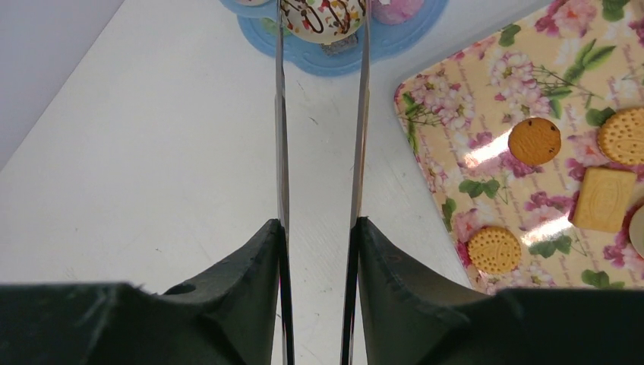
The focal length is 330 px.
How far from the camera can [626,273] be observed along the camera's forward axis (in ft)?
0.98

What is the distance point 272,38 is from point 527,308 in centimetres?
37.7

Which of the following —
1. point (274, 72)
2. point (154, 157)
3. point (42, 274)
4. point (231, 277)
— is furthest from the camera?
point (42, 274)

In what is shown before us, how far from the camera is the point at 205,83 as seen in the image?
41.4 cm

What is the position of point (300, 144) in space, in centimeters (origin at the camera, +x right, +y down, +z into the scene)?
(-2.6, -4.8, 38.7)

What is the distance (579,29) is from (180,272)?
550 millimetres

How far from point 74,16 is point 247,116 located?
0.26 metres

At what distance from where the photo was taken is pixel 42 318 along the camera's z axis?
1.24 inches

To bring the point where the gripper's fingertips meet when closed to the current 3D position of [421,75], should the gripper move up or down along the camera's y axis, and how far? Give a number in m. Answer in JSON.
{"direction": "up", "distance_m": 0.124}

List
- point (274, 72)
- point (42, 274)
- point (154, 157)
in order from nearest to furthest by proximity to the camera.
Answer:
point (274, 72) < point (154, 157) < point (42, 274)

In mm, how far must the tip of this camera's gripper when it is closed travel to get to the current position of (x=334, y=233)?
248

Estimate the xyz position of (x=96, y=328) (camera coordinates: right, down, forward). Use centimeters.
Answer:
(-2.2, 1.4, 3.1)

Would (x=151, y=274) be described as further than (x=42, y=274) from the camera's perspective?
No

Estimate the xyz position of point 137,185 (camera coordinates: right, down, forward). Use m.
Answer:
(-0.277, 0.000, 0.486)

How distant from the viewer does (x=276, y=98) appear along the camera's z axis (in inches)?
14.93

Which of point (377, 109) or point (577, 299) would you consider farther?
point (377, 109)

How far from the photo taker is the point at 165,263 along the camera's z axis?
1.630 feet

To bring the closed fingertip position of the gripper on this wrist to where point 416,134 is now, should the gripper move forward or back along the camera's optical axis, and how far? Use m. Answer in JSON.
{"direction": "forward", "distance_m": 0.188}

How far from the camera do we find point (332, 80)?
36.0 centimetres

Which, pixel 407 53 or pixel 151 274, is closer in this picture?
pixel 407 53

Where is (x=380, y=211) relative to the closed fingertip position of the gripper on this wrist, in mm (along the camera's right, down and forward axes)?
(67, 12, 220)

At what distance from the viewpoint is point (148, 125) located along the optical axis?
45.7 cm

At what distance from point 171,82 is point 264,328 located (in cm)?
42.1

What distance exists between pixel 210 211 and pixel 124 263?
206 mm

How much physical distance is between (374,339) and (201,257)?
1.387ft

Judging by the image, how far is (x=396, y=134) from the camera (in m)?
0.35

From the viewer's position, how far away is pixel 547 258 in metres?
0.32
